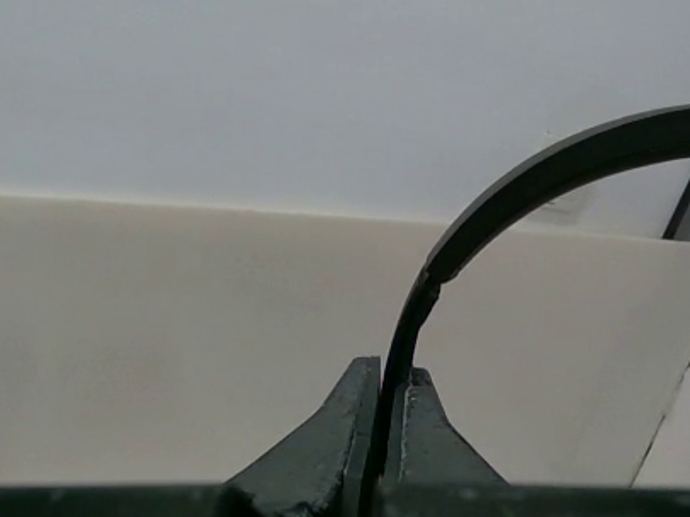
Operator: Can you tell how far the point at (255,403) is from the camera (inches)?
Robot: 31.4 in
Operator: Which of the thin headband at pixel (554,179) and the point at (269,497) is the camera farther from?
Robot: The thin headband at pixel (554,179)
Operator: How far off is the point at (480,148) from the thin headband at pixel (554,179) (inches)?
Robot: 25.9 in
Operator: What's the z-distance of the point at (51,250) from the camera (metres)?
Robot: 0.658 m
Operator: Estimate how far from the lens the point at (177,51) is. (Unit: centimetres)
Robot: 64.2 cm
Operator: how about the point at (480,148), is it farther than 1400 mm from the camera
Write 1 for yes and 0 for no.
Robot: 0
